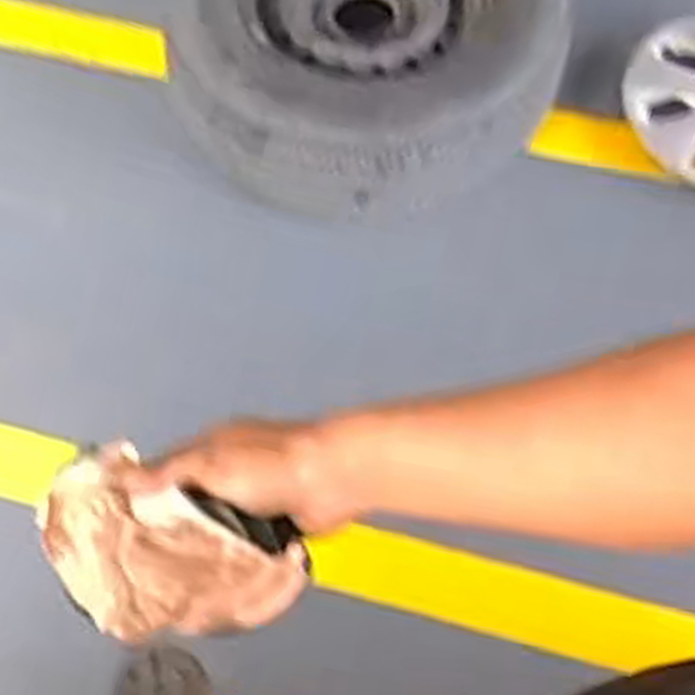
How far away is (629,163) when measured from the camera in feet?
6.181

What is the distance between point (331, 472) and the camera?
1.888 ft

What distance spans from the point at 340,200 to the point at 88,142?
19.69 inches

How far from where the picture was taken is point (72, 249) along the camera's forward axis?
2.059 m

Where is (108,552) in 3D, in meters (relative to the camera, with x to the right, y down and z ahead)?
(-0.146, 0.125, 0.648)

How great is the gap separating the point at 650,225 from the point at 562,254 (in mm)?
139

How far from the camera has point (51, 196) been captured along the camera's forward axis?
6.603ft

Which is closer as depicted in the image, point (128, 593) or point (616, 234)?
point (128, 593)

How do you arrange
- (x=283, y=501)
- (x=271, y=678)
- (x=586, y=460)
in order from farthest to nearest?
(x=271, y=678), (x=283, y=501), (x=586, y=460)

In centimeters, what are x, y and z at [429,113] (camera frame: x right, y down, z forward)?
(11.2, -32.7, 164.8)

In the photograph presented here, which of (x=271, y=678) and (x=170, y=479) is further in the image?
(x=271, y=678)

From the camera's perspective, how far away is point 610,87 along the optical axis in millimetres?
2073

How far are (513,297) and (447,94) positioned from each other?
0.444 metres

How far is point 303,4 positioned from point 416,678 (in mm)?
1080

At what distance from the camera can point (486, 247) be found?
6.176 ft

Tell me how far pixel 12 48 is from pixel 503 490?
166.5cm

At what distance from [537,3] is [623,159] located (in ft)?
1.038

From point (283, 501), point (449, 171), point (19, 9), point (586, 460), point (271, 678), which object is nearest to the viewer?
point (586, 460)

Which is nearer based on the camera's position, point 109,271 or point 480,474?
point 480,474

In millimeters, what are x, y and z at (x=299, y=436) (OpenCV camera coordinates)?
(-27, 49, 589)

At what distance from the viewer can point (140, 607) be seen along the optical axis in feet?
2.142

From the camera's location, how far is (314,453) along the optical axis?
58.0cm

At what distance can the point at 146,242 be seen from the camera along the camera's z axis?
2.044 m
